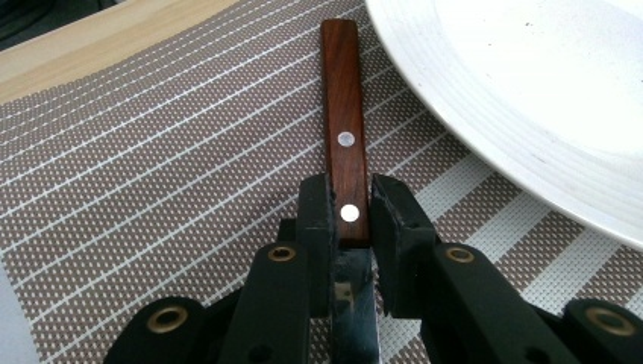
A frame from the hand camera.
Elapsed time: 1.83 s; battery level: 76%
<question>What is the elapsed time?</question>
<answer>The elapsed time is 1.83 seconds.</answer>
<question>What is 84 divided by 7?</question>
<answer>It is 12</answer>
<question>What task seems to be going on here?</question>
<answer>Gripping a knife</answer>
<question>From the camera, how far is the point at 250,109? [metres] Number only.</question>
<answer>0.130</answer>
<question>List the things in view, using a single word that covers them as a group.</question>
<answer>Tableware</answer>
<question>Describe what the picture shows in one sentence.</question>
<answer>A black gripper is closed around a knife with a brown wooden handle, on a brown and white striped placemat beside a white plate.</answer>
